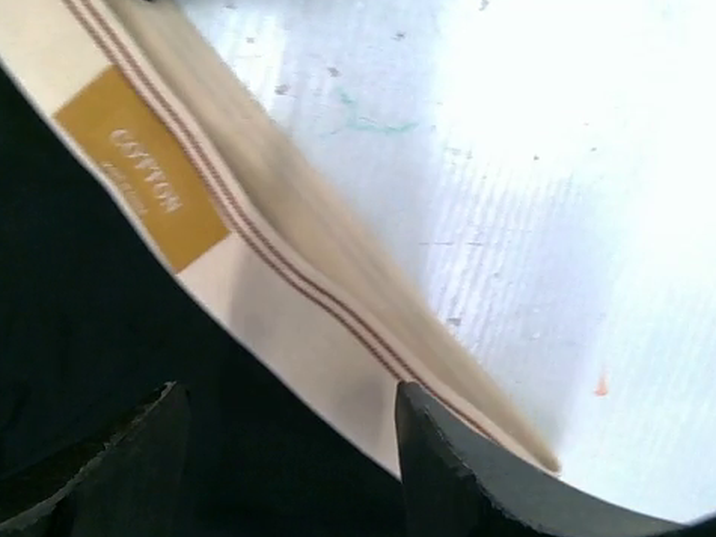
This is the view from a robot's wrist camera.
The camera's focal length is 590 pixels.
> Find the distance between the spot at column 222, row 106 and the camera.
The depth is 16.3 centimeters.
> Give me the range from the camera to the spot at column 348, row 219.
17.4 centimeters.
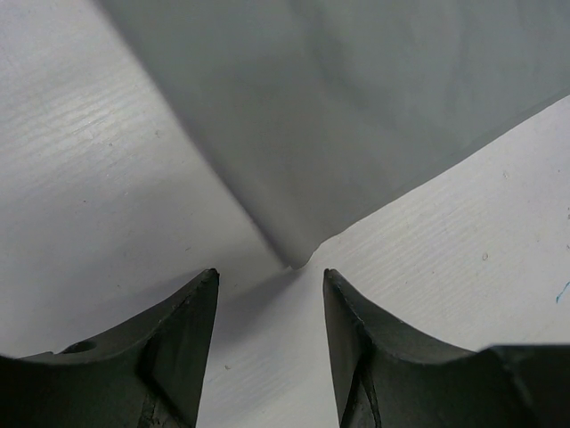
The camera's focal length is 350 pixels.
> Find the distance between the spot at column 85, row 198 and the camera.
The depth is 12.7 centimeters.
> Give me the range from the camera to the grey cloth at column 356, row 116.
15.1 centimeters.
